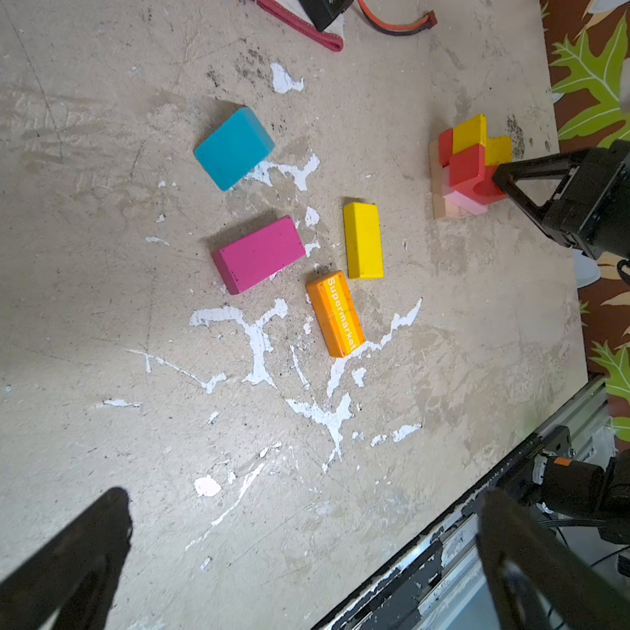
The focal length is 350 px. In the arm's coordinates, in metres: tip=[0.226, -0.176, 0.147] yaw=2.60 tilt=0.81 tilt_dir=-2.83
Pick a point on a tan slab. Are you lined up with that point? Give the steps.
Tan slab: pixel (433, 163)
Going straight down, the gripper lands at: (165, 429)
Error right in the picture ≈ 0.260 m
Error up in the picture ≈ 0.226 m
Picture right, in the arm's axes = (cos(yaw), sin(yaw)) = (cos(2.60), sin(2.60)) = (-0.857, 0.516)
Picture up, in the arm's axes = (-sin(yaw), cos(yaw)) = (-0.516, -0.857)
Move = error right × picture right + error up × picture up = 0.260 × (-0.857, 0.516) + 0.226 × (-0.516, -0.857) = (-0.339, -0.060) m
Target = tip + move = (0.226, -0.176) + (-0.339, -0.060) = (-0.113, -0.236) m
Length of the move = √((-0.339)² + (-0.060)²) = 0.344 m
Lined up (within 0.02 m)? 0.344 ≥ 0.02, so no
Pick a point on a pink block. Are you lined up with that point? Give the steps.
Pink block: pixel (465, 202)
Going straight down, the gripper lands at: (165, 429)
Error right in the picture ≈ 0.284 m
Error up in the picture ≈ 0.185 m
Picture right, in the arm's axes = (cos(yaw), sin(yaw)) = (cos(2.60), sin(2.60)) = (-0.857, 0.516)
Picture up, in the arm's axes = (-sin(yaw), cos(yaw)) = (-0.516, -0.857)
Move = error right × picture right + error up × picture up = 0.284 × (-0.857, 0.516) + 0.185 × (-0.516, -0.857) = (-0.339, -0.012) m
Target = tip + move = (0.226, -0.176) + (-0.339, -0.012) = (-0.113, -0.188) m
Length of the move = √((-0.339)² + (-0.012)²) = 0.339 m
Lined up (within 0.02 m)? 0.339 ≥ 0.02, so no
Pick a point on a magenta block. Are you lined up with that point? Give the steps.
Magenta block: pixel (259, 253)
Going straight down, the gripper lands at: (165, 429)
Error right in the picture ≈ 0.051 m
Error up in the picture ≈ 0.102 m
Picture right, in the arm's axes = (cos(yaw), sin(yaw)) = (cos(2.60), sin(2.60)) = (-0.857, 0.516)
Picture up, in the arm's axes = (-sin(yaw), cos(yaw)) = (-0.516, -0.857)
Move = error right × picture right + error up × picture up = 0.051 × (-0.857, 0.516) + 0.102 × (-0.516, -0.857) = (-0.096, -0.061) m
Target = tip + move = (0.226, -0.176) + (-0.096, -0.061) = (0.130, -0.237) m
Length of the move = √((-0.096)² + (-0.061)²) = 0.114 m
Lined up (within 0.02 m)? 0.114 ≥ 0.02, so no
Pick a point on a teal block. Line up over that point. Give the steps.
Teal block: pixel (234, 147)
Going straight down, the gripper lands at: (165, 429)
Error right in the picture ≈ 0.030 m
Error up in the picture ≈ 0.162 m
Picture right, in the arm's axes = (cos(yaw), sin(yaw)) = (cos(2.60), sin(2.60)) = (-0.857, 0.516)
Picture up, in the arm's axes = (-sin(yaw), cos(yaw)) = (-0.516, -0.857)
Move = error right × picture right + error up × picture up = 0.030 × (-0.857, 0.516) + 0.162 × (-0.516, -0.857) = (-0.109, -0.123) m
Target = tip + move = (0.226, -0.176) + (-0.109, -0.123) = (0.117, -0.299) m
Length of the move = √((-0.109)² + (-0.123)²) = 0.164 m
Lined up to begin with (within 0.02 m)? 0.164 ≥ 0.02, so no
